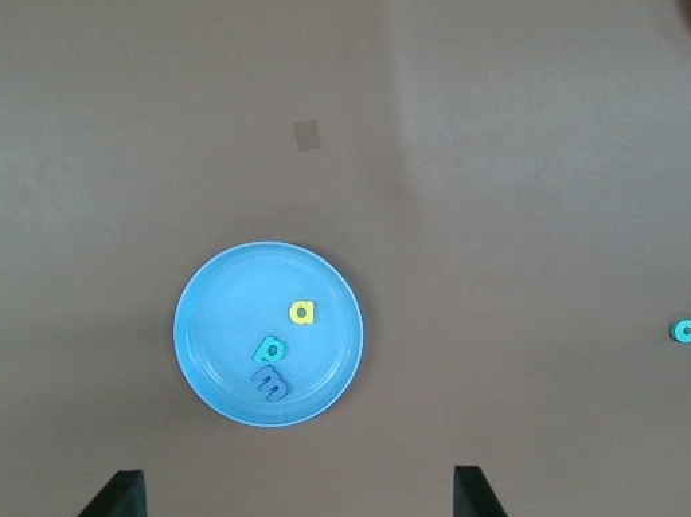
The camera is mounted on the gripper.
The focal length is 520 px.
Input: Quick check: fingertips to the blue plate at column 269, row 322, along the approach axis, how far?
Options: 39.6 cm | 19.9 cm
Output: 39.6 cm
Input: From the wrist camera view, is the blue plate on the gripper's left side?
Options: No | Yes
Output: Yes
